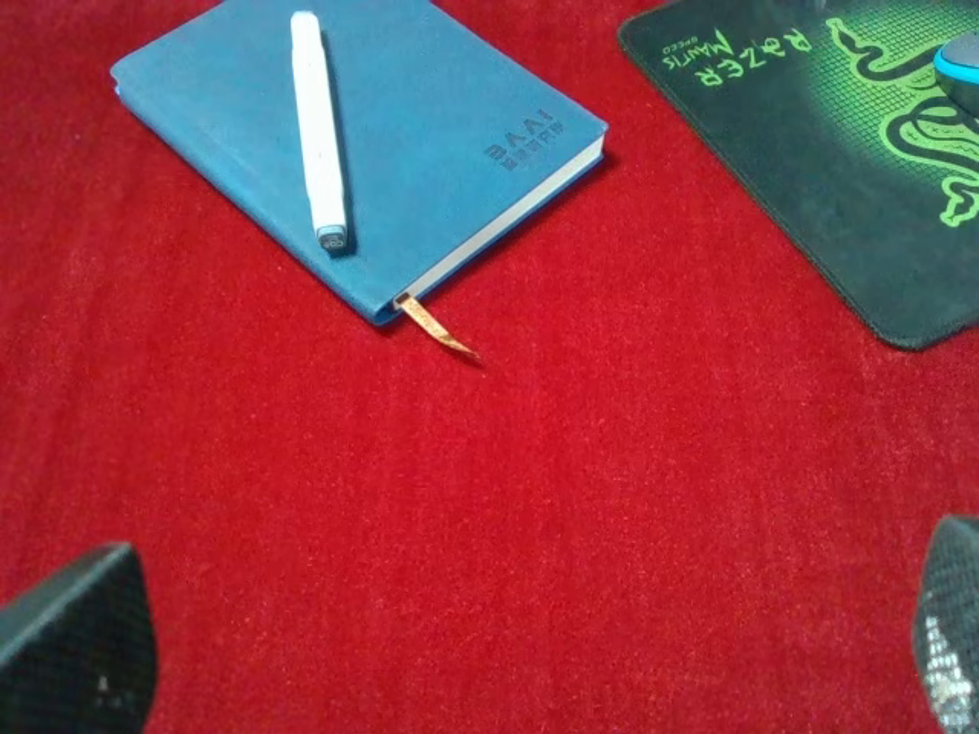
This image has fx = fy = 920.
> Is the orange ribbon at (441, 324) less than 60 cm from the gripper's fingertips? Return a boolean.
true
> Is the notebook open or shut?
The notebook is shut.
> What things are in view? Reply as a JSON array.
["blue notebook", "white pen or marker", "ribbon bookmark", "black and green mouse pad", "partly visible computer mouse", "red cloth", "gripper fingers"]
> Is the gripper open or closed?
It is open
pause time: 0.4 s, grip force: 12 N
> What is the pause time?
0.4 s
